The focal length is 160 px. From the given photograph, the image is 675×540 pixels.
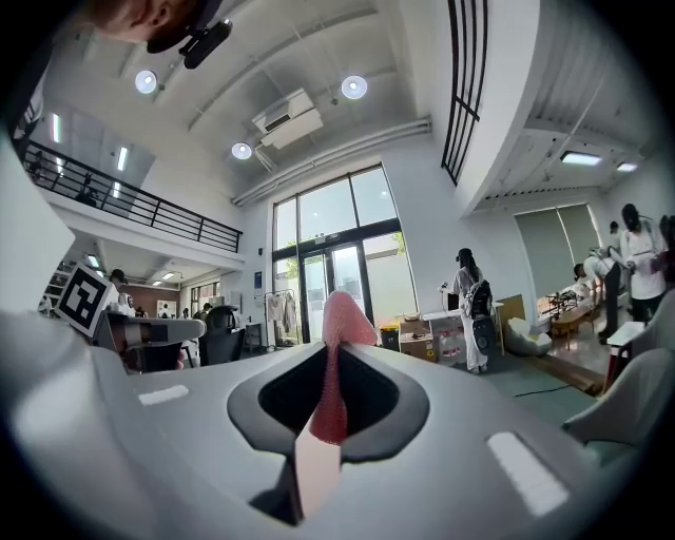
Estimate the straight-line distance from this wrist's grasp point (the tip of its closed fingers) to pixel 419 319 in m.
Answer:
2.570

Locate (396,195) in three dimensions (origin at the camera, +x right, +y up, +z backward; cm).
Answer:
(126.5, 146.5, -305.3)

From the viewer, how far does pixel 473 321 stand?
1.413 meters

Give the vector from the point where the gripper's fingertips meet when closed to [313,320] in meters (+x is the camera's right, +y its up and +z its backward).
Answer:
(-0.476, -1.175, -3.426)

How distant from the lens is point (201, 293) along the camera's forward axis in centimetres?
563.4

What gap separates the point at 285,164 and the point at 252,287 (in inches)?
146.76

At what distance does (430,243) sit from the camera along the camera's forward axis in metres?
2.622

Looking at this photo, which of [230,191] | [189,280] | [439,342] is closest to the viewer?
[439,342]

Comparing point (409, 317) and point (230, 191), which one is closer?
point (409, 317)

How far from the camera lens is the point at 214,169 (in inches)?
152.58

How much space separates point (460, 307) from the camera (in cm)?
162.2

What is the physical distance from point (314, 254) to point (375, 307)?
1.865 meters

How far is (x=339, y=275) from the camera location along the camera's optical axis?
3.501m

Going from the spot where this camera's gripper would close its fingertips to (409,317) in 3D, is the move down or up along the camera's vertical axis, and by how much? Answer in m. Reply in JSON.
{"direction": "down", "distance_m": 0.754}

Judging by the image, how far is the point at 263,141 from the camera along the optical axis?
3113 millimetres

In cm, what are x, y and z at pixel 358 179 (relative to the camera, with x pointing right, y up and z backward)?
(58.6, 219.6, -376.4)

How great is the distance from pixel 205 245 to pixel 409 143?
5625 millimetres

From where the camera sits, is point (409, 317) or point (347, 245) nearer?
point (409, 317)

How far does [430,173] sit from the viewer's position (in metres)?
2.787

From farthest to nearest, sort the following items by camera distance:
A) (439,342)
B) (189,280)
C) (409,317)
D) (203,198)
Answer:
(189,280), (203,198), (409,317), (439,342)

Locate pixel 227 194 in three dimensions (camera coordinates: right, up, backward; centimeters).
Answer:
(-347.1, 231.4, -435.8)

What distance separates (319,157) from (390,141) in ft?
5.897

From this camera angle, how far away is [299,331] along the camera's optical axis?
11.529ft

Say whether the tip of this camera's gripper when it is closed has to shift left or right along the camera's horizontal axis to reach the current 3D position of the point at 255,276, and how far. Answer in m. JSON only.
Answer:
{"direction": "left", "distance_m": 2.129}

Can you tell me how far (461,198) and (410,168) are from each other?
1.370m

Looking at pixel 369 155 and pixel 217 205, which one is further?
pixel 217 205

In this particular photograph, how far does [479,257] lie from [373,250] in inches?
78.71
